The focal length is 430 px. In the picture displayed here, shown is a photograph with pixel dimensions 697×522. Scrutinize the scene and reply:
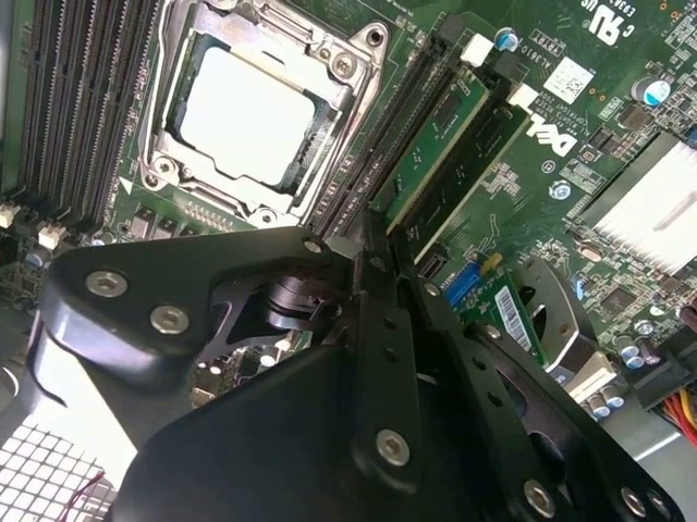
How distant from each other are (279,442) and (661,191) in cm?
16.4

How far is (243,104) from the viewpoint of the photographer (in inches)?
6.22

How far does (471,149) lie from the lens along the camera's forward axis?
0.154 meters

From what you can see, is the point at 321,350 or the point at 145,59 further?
the point at 145,59

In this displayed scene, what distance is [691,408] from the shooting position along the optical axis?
0.624 feet

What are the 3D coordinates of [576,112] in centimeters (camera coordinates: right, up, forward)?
(8.4, 5.3, 15.7)

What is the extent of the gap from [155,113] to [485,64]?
0.123m

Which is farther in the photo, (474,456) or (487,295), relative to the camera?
(487,295)

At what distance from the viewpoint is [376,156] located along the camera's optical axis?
0.559 feet

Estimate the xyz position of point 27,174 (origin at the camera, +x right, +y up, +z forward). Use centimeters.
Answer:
(-14.0, 3.7, 18.8)

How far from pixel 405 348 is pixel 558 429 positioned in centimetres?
4.2

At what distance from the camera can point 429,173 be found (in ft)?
0.492

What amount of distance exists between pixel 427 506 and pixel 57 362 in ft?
0.212

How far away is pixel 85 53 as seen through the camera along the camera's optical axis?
15.8 cm

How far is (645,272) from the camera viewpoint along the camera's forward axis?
18.9 cm

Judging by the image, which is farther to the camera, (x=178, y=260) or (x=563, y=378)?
(x=563, y=378)

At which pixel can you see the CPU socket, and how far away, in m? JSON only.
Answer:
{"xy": [245, 114], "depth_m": 0.160}

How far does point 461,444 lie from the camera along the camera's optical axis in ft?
0.259
